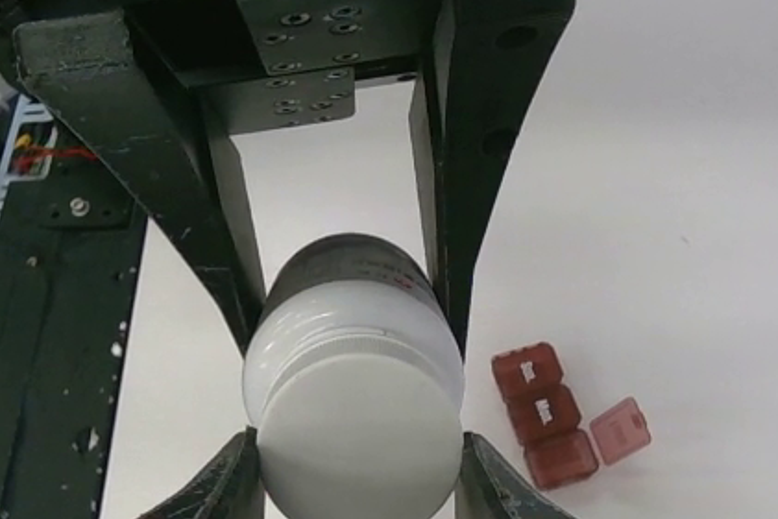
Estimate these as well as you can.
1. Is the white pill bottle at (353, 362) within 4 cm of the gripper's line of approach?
yes
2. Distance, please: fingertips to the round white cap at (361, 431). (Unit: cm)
1.8
